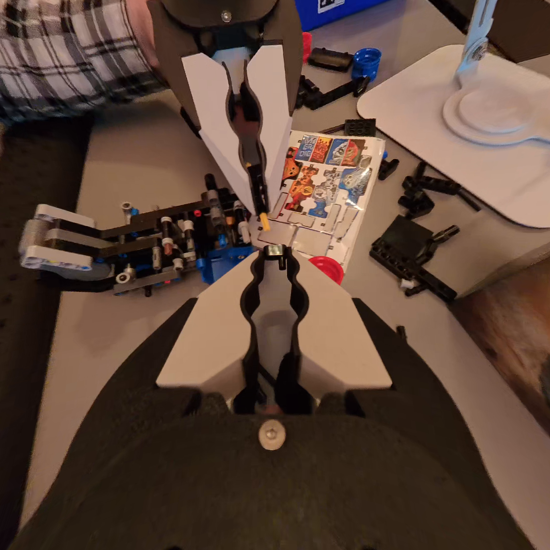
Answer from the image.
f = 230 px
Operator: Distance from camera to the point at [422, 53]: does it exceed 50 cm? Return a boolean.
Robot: false
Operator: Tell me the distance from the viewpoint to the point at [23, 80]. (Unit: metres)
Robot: 0.248 m
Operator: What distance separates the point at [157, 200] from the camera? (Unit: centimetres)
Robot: 25.0 cm
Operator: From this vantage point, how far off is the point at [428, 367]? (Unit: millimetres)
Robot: 68 mm
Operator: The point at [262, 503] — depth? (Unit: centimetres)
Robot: 4.0 cm
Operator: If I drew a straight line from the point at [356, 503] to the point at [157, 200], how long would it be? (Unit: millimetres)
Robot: 281 mm
